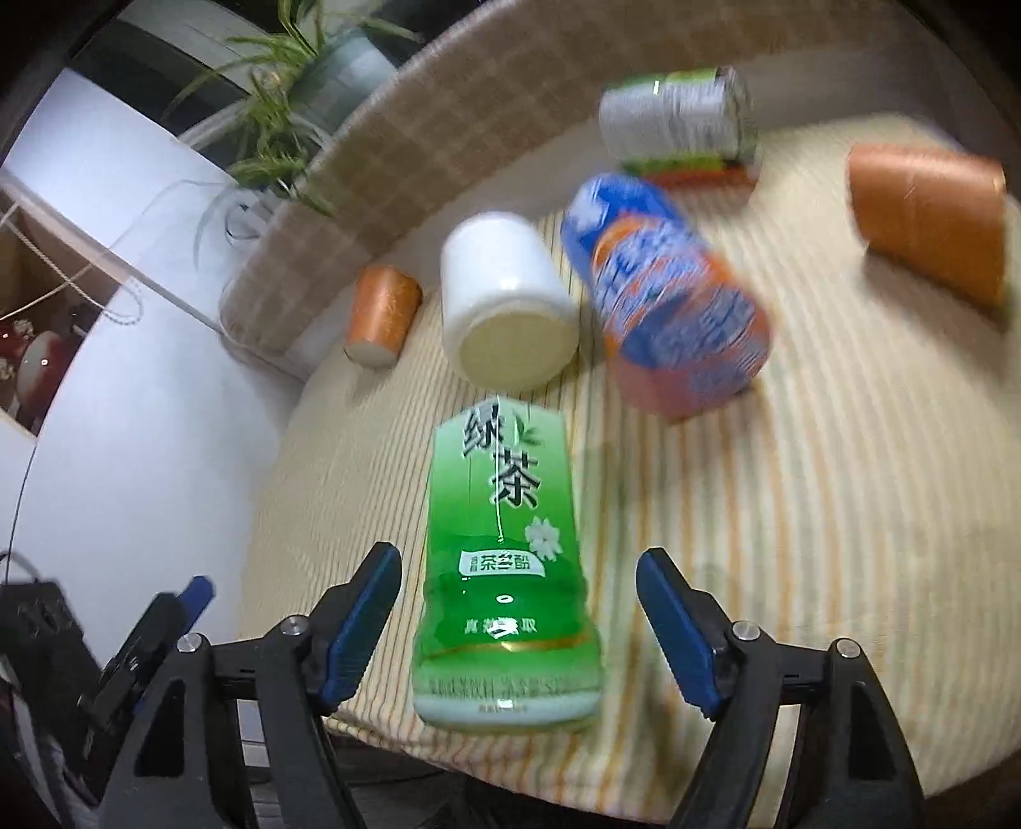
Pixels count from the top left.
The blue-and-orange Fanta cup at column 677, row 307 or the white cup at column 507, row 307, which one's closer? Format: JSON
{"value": "blue-and-orange Fanta cup"}
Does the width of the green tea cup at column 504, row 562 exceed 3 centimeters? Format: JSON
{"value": true}
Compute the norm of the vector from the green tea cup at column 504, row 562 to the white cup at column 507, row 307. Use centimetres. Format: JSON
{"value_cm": 11.3}
